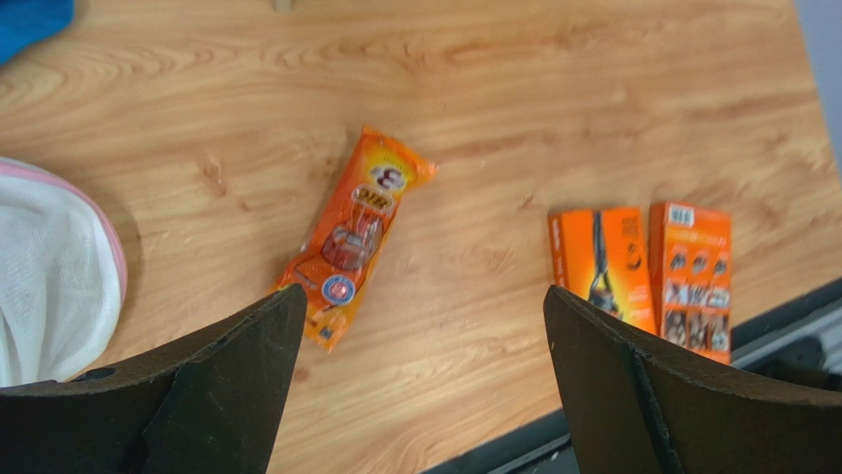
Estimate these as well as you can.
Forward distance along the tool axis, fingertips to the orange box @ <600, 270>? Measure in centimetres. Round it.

17 cm

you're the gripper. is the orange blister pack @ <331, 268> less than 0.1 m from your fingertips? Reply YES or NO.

NO

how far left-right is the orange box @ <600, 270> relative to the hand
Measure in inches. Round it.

7 in to the right

